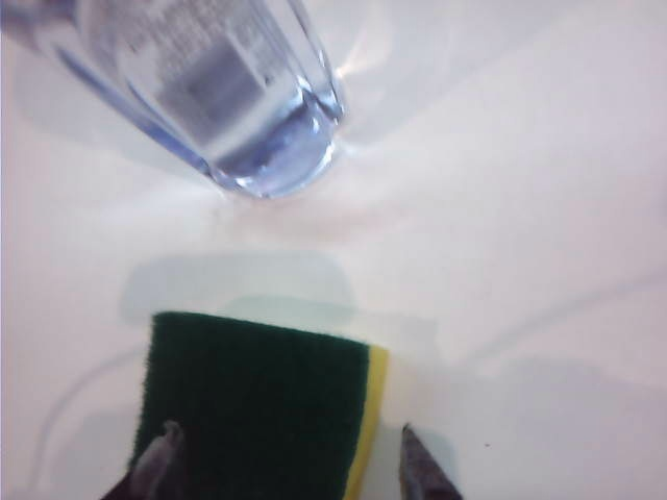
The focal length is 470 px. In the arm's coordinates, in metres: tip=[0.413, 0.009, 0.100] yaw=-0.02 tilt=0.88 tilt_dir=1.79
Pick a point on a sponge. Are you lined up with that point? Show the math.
Sponge: pixel (274, 405)
Where the gripper would land if lowered vertically: (341, 424)
Offset right in the image: about -0.018 m
Offset up in the image: about 0.004 m
Image right, in the arm's axes = (cos(yaw), sin(yaw)) = (cos(-0.02), sin(-0.02)) = (1.000, -0.020)
Image up, in the arm's axes = (-sin(yaw), cos(yaw)) = (0.020, 1.000)
Move = offset right * image right + offset up * image up = -0.018 * (1.000, -0.020) + 0.004 * (0.020, 1.000) = (-0.018, 0.004) m
Goal = tip + move = (0.413, 0.009) + (-0.018, 0.004) = (0.395, 0.013) m
Distance to move = sqrt((-0.018)^2 + 0.004^2) = 0.018 m
Lined up (within 0.02 m)? 0.018 < 0.02, so yes
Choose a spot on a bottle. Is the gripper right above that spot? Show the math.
Bottle: pixel (225, 80)
Where the gripper would land if lowered vertically: (341, 424)
Offset right in the image: about -0.019 m
Offset up in the image: about 0.081 m
Image right, in the arm's axes = (cos(yaw), sin(yaw)) = (cos(-0.02), sin(-0.02)) = (1.000, -0.020)
Image up, in the arm's axes = (-sin(yaw), cos(yaw)) = (0.020, 1.000)
Move = offset right * image right + offset up * image up = -0.019 * (1.000, -0.020) + 0.081 * (0.020, 1.000) = (-0.017, 0.081) m
Goal = tip + move = (0.413, 0.009) + (-0.017, 0.081) = (0.396, 0.090) m
Distance to move = sqrt((-0.017)^2 + 0.081^2) = 0.083 m
Lined up (within 0.02 m)? 0.083 >= 0.02, so no
